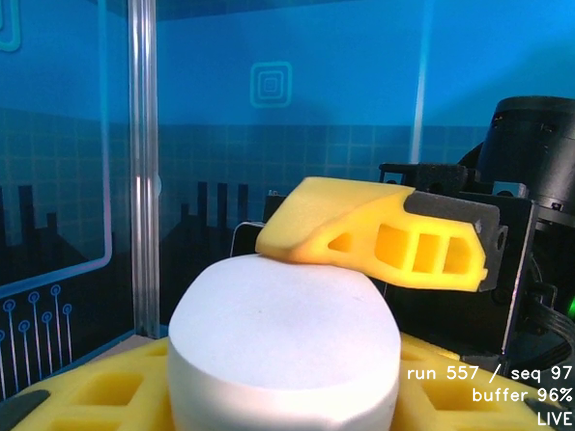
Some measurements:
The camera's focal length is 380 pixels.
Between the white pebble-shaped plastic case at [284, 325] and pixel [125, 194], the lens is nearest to the white pebble-shaped plastic case at [284, 325].
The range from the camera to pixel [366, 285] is 0.078 m.
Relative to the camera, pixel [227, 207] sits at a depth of 0.703 m.
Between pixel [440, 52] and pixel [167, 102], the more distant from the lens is pixel [167, 102].
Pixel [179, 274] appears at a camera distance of 0.757 m.
